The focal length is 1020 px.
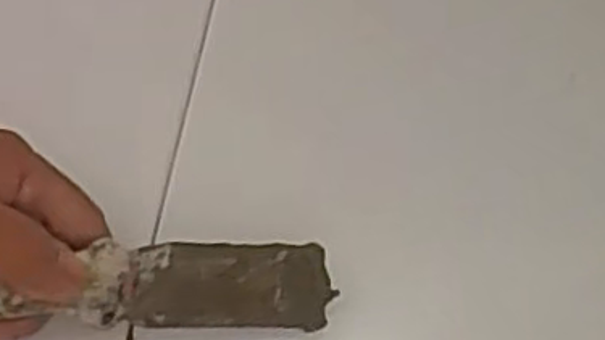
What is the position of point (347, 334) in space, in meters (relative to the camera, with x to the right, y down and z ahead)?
(0.018, 0.068, 0.430)

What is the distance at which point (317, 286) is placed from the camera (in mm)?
407

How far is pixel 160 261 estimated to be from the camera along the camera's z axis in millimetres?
399

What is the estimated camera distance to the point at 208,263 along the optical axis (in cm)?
40.2

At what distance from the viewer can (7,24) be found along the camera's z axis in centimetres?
61.6

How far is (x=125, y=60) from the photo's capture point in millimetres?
620

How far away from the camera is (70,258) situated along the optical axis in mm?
376

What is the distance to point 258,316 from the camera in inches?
16.03

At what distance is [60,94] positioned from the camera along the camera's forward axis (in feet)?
2.113

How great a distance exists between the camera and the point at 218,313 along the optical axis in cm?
40.4
